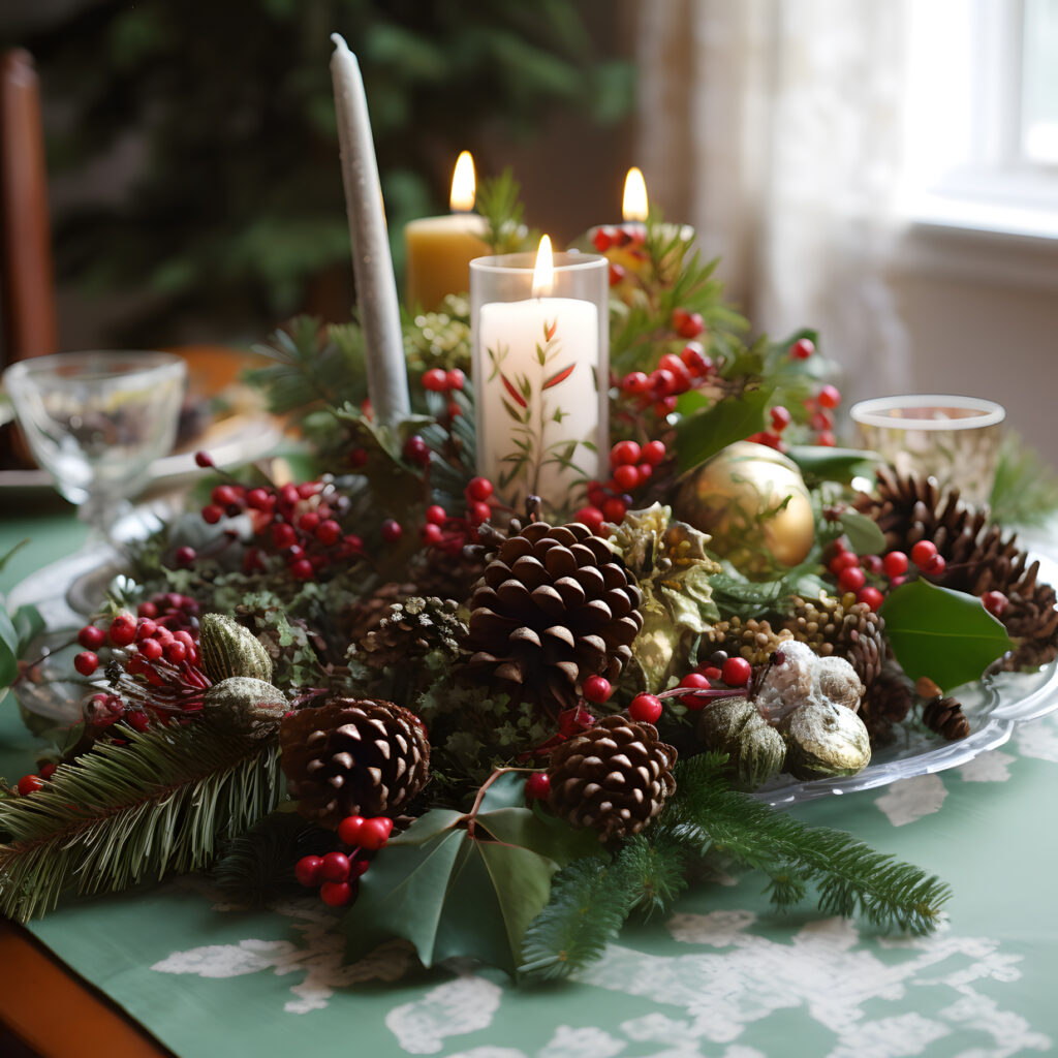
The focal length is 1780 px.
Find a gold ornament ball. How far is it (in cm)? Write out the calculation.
Position in the image: (749, 507)
Opposite edges: (694, 468), (809, 550)
Size in pixels = sqrt((809 - 694)^2 + (550 - 468)^2) = 141 px
Real size ≈ 7.0 cm
Distance from the camera = focal length * real size / size in pixels = 1780 * 7.0 / 141 = 88.4 cm
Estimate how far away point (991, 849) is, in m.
0.788
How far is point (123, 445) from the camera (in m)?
1.135
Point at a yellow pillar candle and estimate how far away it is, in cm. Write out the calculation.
Position in the image: (444, 246)
Opposite edges: (424, 309), (472, 159)
Size in pixels = sqrt((472 - 424)^2 + (309 - 159)^2) = 157 px
Real size ≈ 9.9 cm
Distance from the camera = focal length * real size / size in pixels = 1780 * 9.9 / 157 = 112.2 cm
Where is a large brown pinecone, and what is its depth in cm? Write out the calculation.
Position in the image: (552, 613)
Opposite edges: (509, 689), (596, 536)
Size in pixels = sqrt((596 - 509)^2 + (689 - 536)^2) = 176 px
Real size ≈ 7.6 cm
Distance from the camera = focal length * real size / size in pixels = 1780 * 7.6 / 176 = 76.9 cm
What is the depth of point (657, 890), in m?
0.739
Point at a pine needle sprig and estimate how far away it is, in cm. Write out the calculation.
Position in the image: (803, 853)
Opposite edges: (676, 792), (938, 920)
Size in pixels = sqrt((938 - 676)^2 + (920 - 792)^2) = 292 px
Real size ≈ 12.2 cm
Distance from the camera = focal length * real size / size in pixels = 1780 * 12.2 / 292 = 74.4 cm
